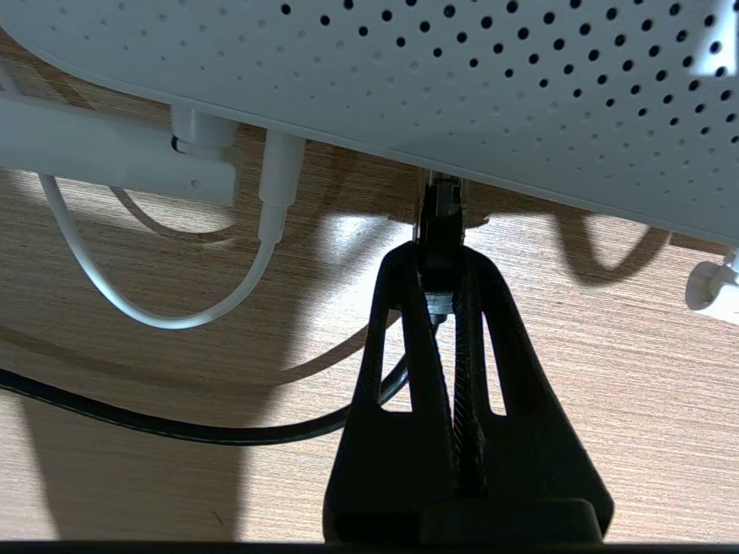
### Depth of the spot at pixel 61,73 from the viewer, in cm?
about 12.1 centimetres

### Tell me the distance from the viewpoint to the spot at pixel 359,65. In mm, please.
about 83 millimetres

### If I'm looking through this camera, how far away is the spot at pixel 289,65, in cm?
about 8.3 centimetres

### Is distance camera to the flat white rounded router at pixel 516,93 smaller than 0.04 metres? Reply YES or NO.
NO

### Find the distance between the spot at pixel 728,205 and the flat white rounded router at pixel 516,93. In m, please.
about 0.049 metres

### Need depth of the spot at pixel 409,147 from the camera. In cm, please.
about 9.0 centimetres

